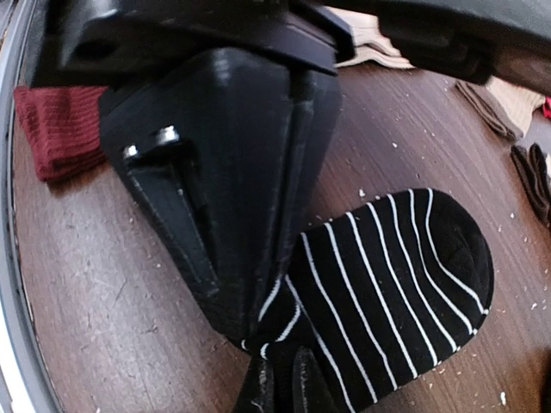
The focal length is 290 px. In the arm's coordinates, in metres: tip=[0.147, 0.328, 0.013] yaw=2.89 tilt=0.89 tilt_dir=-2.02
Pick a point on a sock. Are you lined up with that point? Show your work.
Sock: at (385, 292)
Spot straight below the gripper: (284, 361)
Offset right in the image ~ 0.045 m
Offset up in the image ~ 0.025 m
Image right, in the arm's axes = (cos(yaw), sin(yaw)) = (cos(2.89), sin(2.89)) = (-0.969, 0.249)
Image up, in the arm's axes = (-sin(yaw), cos(yaw)) = (-0.249, -0.969)
Move = offset right * image right + offset up * image up = 0.045 * (-0.969, 0.249) + 0.025 * (-0.249, -0.969) = (-0.050, -0.013) m
Target = tip + move = (0.147, 0.328) + (-0.050, -0.013) = (0.097, 0.315) m
Distance to move = sqrt((-0.050)**2 + (-0.013)**2) = 0.052 m
Lined up (within 0.02 m)? 0.052 >= 0.02, so no
